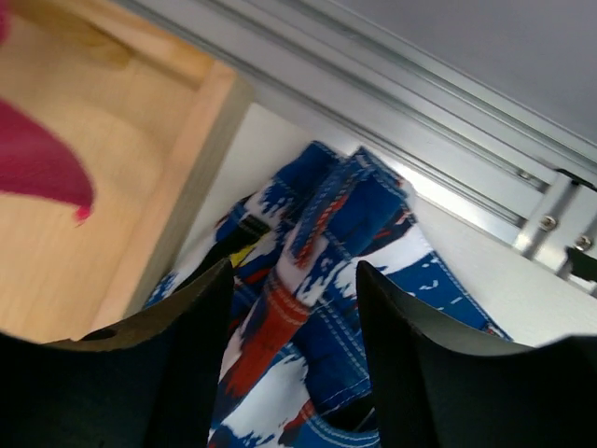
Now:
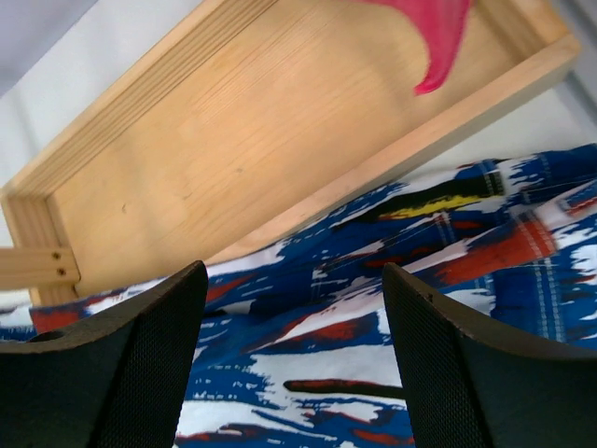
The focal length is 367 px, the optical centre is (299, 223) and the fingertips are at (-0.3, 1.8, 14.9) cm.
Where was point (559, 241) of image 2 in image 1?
[305, 301]
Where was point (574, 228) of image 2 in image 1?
[309, 283]
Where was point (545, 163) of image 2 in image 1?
[283, 185]
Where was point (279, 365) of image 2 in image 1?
out of view
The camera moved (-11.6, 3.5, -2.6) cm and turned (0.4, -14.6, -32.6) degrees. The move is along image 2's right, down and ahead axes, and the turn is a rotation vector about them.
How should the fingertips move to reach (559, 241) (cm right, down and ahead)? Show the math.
In image 1: (305, 301)
Lens distortion: small
With the camera's turn undone = (305, 301) rotated by (-0.4, 14.6, 32.6) degrees = (350, 322)
Parallax in x = 350 - 559 = -209 px
Pixels from centre = 350 - 299 = 51 px
Depth = (focal length * move right - pixels from centre * move ahead) / parallax = (367 * (-11.6) - 51 * (-2.6)) / (-209) = (-4257.2 - (-132.6)) / (-209) = -4124.6 / (-209) = 19.7 cm
Right of the camera ≈ 14.1 cm
Down from the camera ≈ 1.0 cm
From the fingertips = (right, down, depth) - fingertips = (14.1, 1.0, 19.7) - (-0.3, 1.8, 14.9) = (14.4, -0.8, 4.8) cm
Would the fingertips close on that exact spot? no
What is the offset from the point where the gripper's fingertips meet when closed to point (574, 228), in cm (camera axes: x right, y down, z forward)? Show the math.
In image 1: (309, 283)
Lens distortion: small
With the camera's turn undone = (309, 283) rotated by (-0.4, 14.6, 32.6) degrees = (364, 309)
Parallax in x = 364 - 574 = -210 px
Pixels from centre = 364 - 299 = 65 px
Depth = (focal length * move right - pixels from centre * move ahead) / parallax = (367 * (-11.6) - 65 * (-2.6)) / (-210) = (-4257.2 - (-169)) / (-210) = -4088.2 / (-210) = 19.5 cm
Right of the camera ≈ 14.8 cm
Down from the camera ≈ 0.3 cm
From the fingertips = (right, down, depth) - fingertips = (14.8, 0.3, 19.5) - (-0.3, 1.8, 14.9) = (15.1, -1.5, 4.6) cm
Would the fingertips close on that exact spot? no
